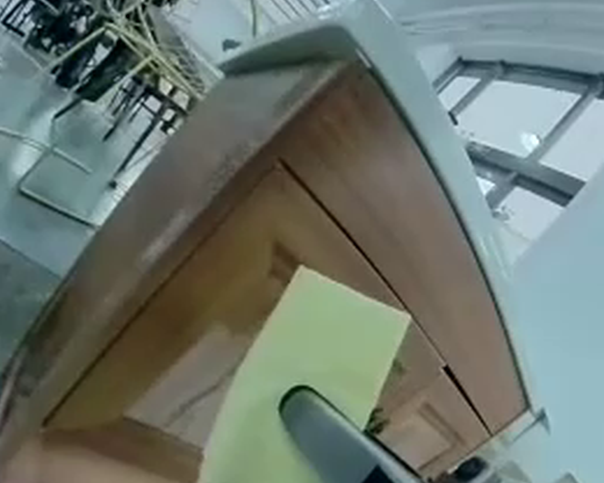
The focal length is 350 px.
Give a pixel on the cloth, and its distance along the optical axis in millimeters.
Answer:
(319, 335), 188 millimeters

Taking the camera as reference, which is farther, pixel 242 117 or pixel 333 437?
pixel 242 117

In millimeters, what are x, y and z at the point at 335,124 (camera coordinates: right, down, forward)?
(20, -66, 204)

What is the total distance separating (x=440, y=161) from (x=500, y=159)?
4622 millimetres

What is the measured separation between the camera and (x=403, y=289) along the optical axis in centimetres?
27.7

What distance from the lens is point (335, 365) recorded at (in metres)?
0.186

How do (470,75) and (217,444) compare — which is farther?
(470,75)

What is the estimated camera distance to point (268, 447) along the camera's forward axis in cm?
17.4

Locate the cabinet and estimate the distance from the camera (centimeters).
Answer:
(200,270), 21.1 centimeters

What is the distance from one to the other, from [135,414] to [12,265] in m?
0.445

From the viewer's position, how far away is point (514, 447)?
71.41 inches

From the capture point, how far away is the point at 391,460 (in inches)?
6.00

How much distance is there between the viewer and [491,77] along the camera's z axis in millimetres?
5275

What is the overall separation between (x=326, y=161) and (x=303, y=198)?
2.5 centimetres

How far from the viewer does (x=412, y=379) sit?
1.106ft

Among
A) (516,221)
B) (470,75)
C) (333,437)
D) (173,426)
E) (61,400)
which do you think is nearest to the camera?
(333,437)

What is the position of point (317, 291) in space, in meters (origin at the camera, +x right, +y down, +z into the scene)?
(0.009, 0.027, 0.193)

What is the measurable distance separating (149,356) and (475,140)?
525.8 cm

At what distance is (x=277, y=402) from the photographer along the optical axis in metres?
0.180
